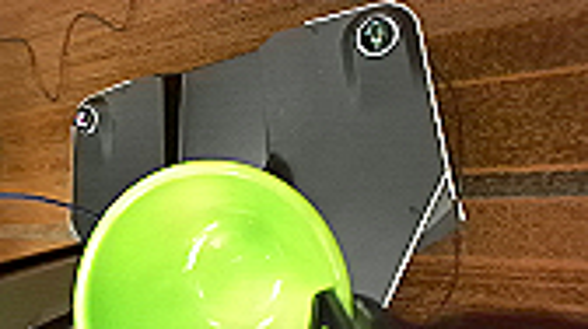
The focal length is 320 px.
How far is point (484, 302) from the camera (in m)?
0.58
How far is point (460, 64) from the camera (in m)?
0.51
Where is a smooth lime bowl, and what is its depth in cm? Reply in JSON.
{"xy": [246, 243], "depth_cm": 15.9}
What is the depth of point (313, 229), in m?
0.15
